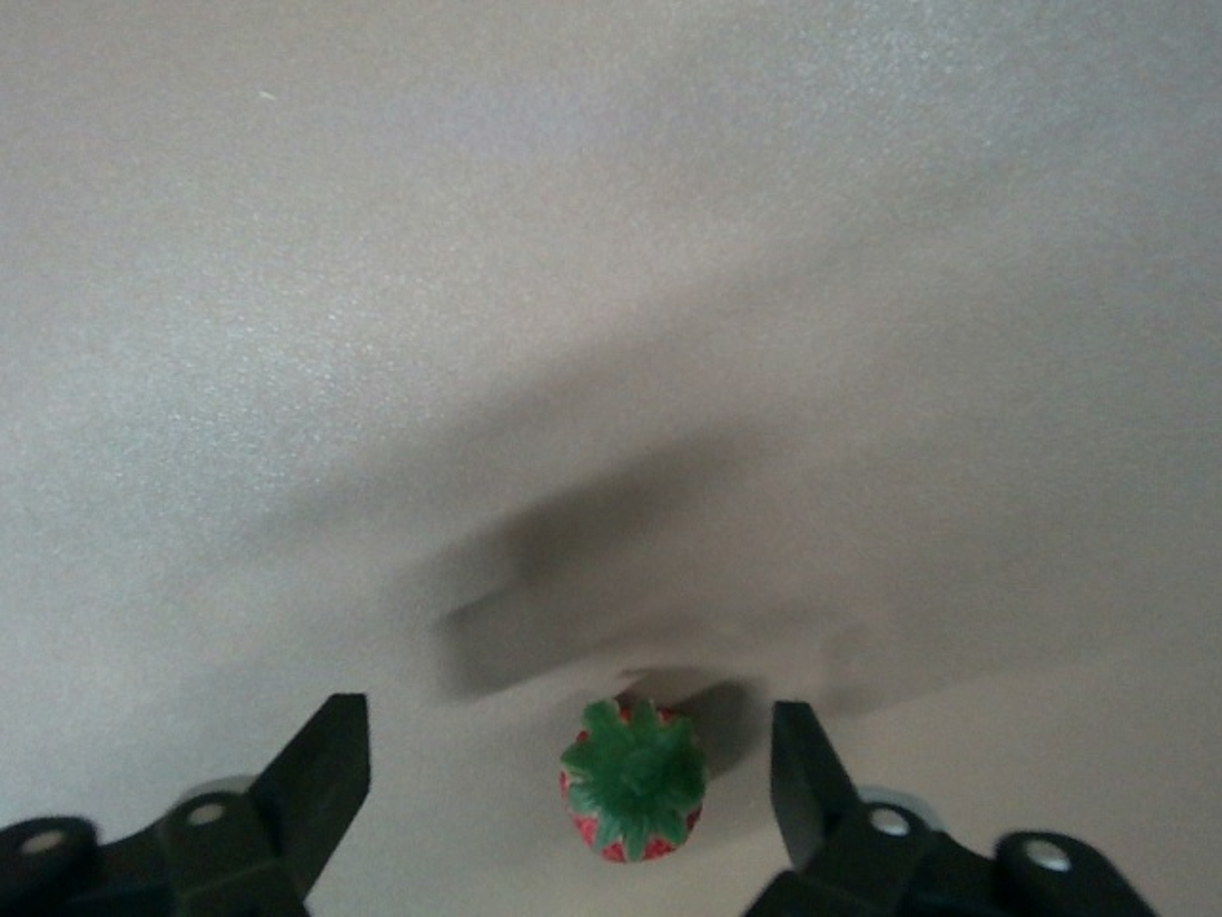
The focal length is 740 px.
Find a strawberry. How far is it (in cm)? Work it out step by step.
Pixel: (634, 774)
Opposite edges: (560, 777), (705, 785)
Apparent span = sqrt((705 - 560)^2 + (785 - 777)^2) = 145 px
True span ≈ 2.9 cm
Distance from the camera = focal length * true span / apparent span = 740 * 2.9 / 145 = 14.8 cm
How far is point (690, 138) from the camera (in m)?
0.128
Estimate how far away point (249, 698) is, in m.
0.172
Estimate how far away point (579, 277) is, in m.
0.137
